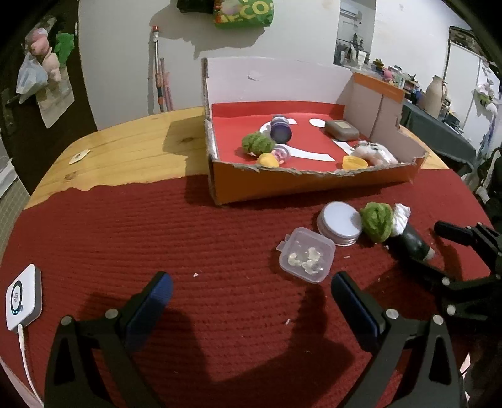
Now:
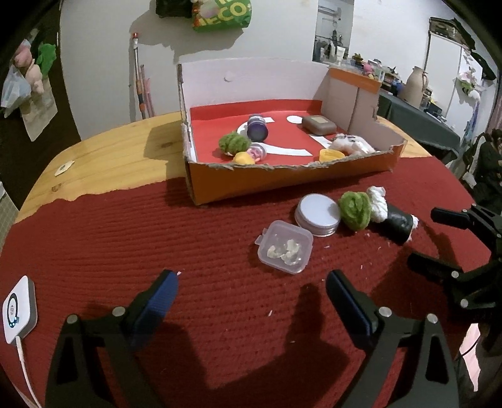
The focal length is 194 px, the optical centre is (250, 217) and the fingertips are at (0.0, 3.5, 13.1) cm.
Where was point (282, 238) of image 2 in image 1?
[304, 246]
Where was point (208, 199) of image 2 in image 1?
[230, 200]
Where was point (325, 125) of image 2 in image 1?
[348, 131]
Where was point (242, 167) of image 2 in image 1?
[268, 170]
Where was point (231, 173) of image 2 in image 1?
[256, 175]
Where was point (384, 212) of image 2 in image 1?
[404, 224]
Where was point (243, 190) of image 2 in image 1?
[266, 193]
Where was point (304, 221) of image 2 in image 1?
[327, 229]
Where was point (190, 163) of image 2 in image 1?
[215, 161]
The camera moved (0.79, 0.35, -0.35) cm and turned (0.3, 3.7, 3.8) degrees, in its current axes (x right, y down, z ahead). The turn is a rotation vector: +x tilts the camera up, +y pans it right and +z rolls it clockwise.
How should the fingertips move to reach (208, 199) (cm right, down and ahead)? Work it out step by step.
Match in image 1: (230, 200)
Lens distortion: small
Corrected for the turn = (230, 200) rotated by (-0.3, -3.7, -3.8) degrees = (216, 203)
Shift in x = 216 - 208 = 8 px, too small to triangulate
Depth ≈ 16.0 cm
Right of the camera = (x - centre x) * depth / focal length = (208 - 250) * 16.0 / 194 = -3.5 cm
Down from the camera = (y - centre y) * depth / focal length = (199 - 217) * 16.0 / 194 = -1.5 cm
From the fingertips = (right, down, depth) - fingertips = (-3.5, -1.5, 16.0) - (0.0, 3.5, 13.1) = (-3.5, -5.0, 2.9) cm
Between the fingers? no
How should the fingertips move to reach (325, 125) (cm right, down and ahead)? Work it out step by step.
Match in image 1: (348, 131)
Lens distortion: too large to triangulate
Depth ≈ 25.7 cm
Right of the camera ≈ 11.5 cm
Down from the camera ≈ -14.2 cm
From the fingertips = (right, down, depth) - fingertips = (11.5, -14.2, 25.7) - (0.0, 3.5, 13.1) = (11.5, -17.7, 12.6) cm
Between the fingers? no
